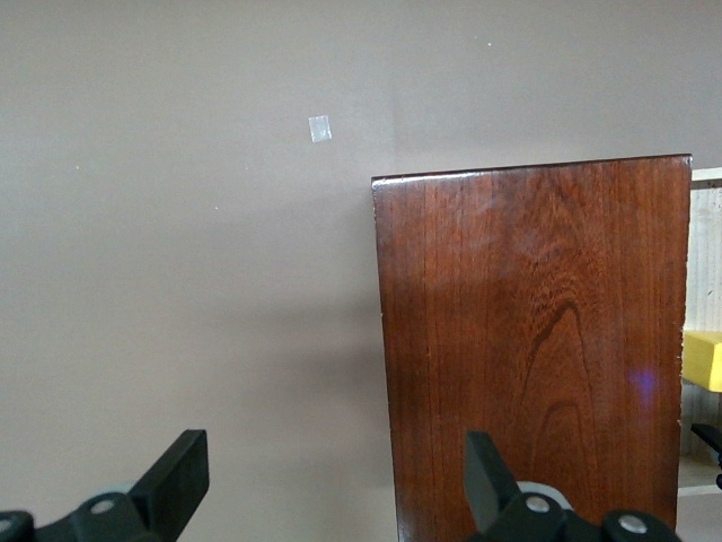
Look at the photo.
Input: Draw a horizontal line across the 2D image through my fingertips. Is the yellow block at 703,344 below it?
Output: no
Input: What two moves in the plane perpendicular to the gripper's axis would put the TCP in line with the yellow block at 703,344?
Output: right: 13.5 in, down: 1.1 in
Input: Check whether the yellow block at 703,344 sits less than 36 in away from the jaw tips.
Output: yes
